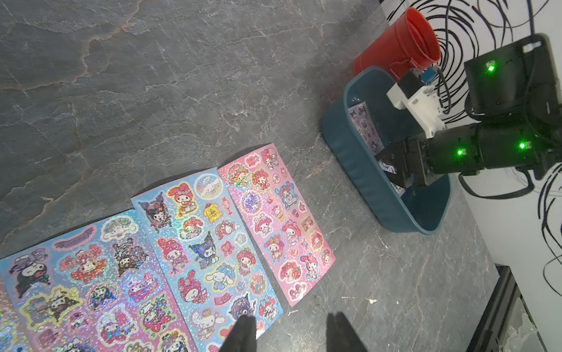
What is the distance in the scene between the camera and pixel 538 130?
24.3 cm

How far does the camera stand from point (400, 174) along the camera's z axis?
35.0 centimetres

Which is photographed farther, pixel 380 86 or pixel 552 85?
pixel 380 86

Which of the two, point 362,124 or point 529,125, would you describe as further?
point 362,124

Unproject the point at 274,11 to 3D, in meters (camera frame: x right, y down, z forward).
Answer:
(-0.010, -0.248, 0.409)

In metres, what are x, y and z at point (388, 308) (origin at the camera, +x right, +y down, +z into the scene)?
(0.159, 0.182, 0.356)

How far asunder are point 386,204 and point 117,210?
1.066 ft

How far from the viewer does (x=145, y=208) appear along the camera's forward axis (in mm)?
235

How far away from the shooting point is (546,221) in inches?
20.56

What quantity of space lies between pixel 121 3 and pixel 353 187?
361 millimetres

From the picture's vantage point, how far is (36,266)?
0.616 feet

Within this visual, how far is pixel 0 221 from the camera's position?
0.187 m

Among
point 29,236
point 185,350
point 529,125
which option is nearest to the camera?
point 29,236

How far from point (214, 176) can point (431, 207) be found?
0.357 metres

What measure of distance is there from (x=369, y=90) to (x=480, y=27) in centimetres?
34.0

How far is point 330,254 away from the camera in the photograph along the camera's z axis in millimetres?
330

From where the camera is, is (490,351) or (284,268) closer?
(284,268)

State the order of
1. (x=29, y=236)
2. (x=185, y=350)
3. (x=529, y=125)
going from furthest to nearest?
(x=529, y=125), (x=185, y=350), (x=29, y=236)

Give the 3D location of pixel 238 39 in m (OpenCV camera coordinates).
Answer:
(-0.059, -0.177, 0.353)

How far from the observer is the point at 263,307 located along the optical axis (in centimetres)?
26.4

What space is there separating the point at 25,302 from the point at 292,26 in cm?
44.7

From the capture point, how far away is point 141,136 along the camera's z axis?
0.829 feet

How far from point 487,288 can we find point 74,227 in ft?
2.363
